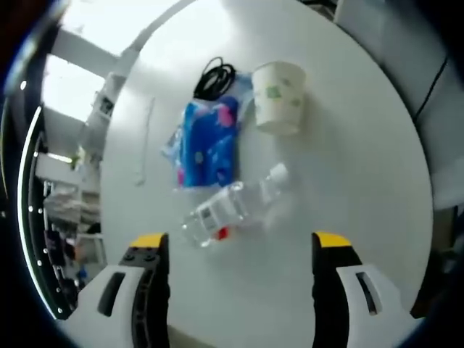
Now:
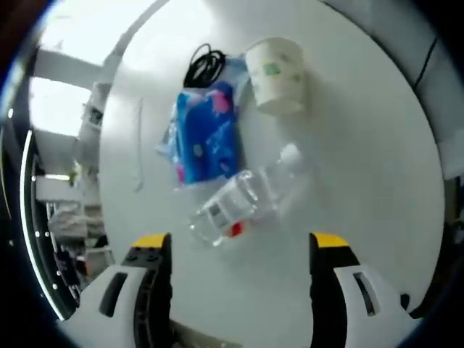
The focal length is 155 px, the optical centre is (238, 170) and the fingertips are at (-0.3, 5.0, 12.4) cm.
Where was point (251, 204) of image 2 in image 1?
[238, 213]
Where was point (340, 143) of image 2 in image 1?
[329, 166]
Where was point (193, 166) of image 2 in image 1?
[193, 171]
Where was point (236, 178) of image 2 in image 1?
[228, 188]
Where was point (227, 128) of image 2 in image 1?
[228, 141]
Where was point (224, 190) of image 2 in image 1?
[217, 197]
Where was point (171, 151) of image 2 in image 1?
[175, 154]
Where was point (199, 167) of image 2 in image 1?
[198, 173]
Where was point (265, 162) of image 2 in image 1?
[259, 176]
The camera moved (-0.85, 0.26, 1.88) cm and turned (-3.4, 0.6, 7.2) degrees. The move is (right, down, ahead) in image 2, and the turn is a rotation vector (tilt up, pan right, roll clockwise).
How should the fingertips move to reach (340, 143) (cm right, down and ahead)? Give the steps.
Same point in image 1: (329, 166)
Lens distortion: too large to triangulate
Depth by eye ≈ 14.9 cm
Right of the camera ≈ 11.8 cm
Down from the camera ≈ -3.1 cm
Offset = (right, down, depth) − fingertips = (11.8, -3.1, 14.9) − (-0.3, 5.0, 12.4) = (12.1, -8.1, 2.5) cm
Between the fingers? no
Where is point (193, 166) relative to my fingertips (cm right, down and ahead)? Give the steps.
Same point in image 1: (193, 171)
Lens distortion: small
Without the rotation = (193, 171) rotated by (3.4, -0.6, -7.2) degrees = (191, 168)
Parallax in x = 191 − 193 = -2 px, too small to triangulate
Depth by eye ≈ 18.0 cm
Right of the camera = (x − centre x) × depth / focal length = (193 − 238) × 18.0 / 155 = -5.2 cm
Down from the camera = (y − centre y) × depth / focal length = (166 − 170) × 18.0 / 155 = -0.5 cm
Offset = (right, down, depth) − fingertips = (-5.2, -0.5, 18.0) − (-0.3, 5.0, 12.4) = (-4.9, -5.5, 5.6) cm
Between the fingers? no
